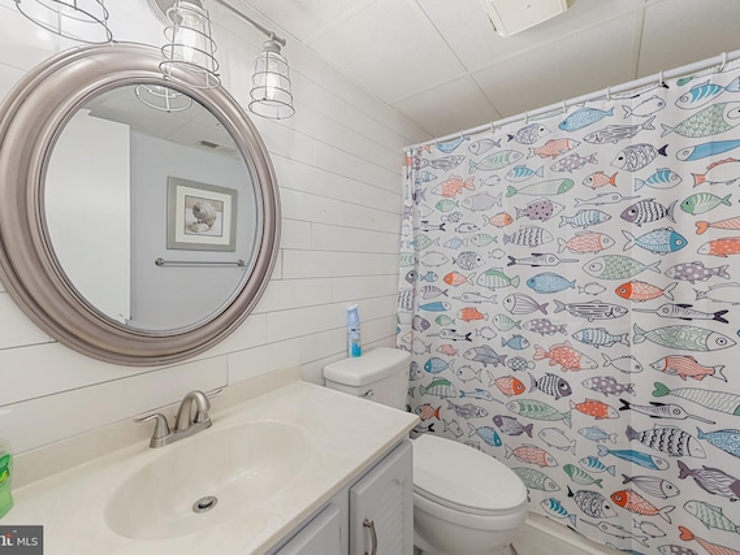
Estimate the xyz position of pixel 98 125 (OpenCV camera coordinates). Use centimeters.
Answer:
(-66, -37, 76)

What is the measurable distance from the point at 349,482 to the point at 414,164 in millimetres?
1595

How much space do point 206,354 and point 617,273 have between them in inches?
60.1

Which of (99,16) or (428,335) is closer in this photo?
(99,16)

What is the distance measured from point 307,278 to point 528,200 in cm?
106

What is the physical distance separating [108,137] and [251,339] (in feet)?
2.26

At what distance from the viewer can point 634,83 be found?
3.96 feet

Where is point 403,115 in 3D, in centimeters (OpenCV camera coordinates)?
(20, -95, 184)

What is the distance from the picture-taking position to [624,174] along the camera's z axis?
1.23m

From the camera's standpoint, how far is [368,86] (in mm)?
1548

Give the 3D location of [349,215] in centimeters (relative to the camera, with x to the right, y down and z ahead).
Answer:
(-10, -30, 150)

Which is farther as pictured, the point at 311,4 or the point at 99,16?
the point at 311,4

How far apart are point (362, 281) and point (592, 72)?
1.42 metres

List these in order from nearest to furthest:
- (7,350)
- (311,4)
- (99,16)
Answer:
(7,350), (99,16), (311,4)

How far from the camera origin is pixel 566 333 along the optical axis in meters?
1.36

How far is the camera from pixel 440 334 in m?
1.72

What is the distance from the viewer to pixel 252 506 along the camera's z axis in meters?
0.61

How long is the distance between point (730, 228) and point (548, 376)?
31.8 inches

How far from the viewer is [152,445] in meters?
0.81

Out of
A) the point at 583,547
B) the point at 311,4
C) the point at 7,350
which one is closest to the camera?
the point at 7,350

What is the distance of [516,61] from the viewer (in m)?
1.36

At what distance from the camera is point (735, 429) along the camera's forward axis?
1.03 meters

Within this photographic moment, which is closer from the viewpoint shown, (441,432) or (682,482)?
(682,482)
